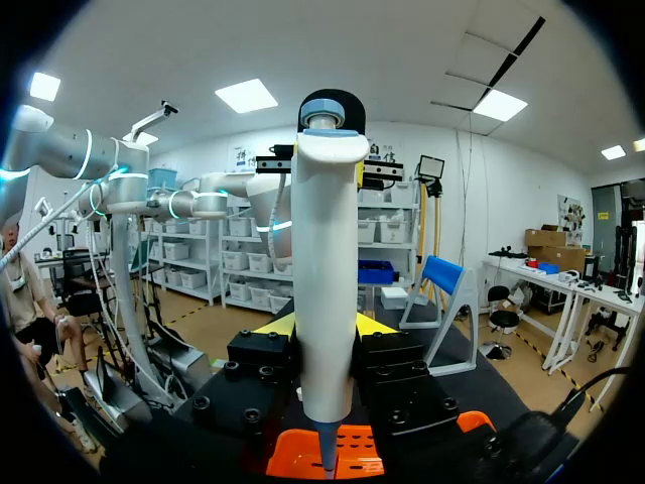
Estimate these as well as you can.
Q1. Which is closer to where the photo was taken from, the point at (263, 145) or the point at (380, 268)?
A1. the point at (380, 268)

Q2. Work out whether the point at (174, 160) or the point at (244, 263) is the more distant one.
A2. the point at (174, 160)

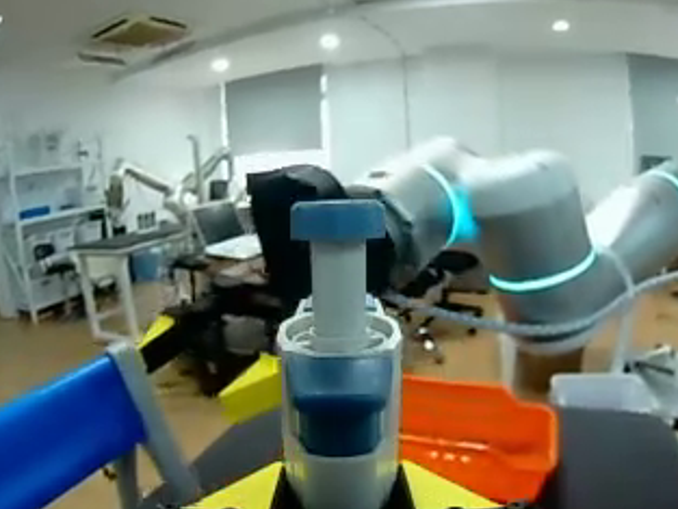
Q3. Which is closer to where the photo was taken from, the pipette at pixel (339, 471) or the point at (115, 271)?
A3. the pipette at pixel (339, 471)

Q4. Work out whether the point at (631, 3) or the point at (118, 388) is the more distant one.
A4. the point at (631, 3)

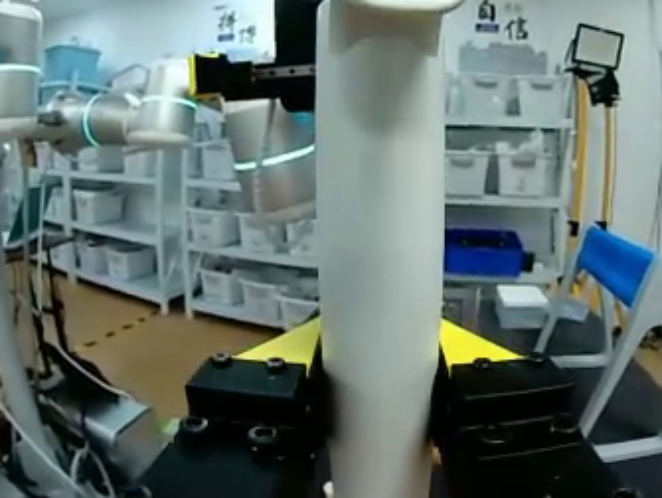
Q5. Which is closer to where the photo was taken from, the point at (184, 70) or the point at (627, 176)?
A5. the point at (184, 70)

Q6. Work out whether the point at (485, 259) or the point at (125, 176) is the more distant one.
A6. the point at (125, 176)

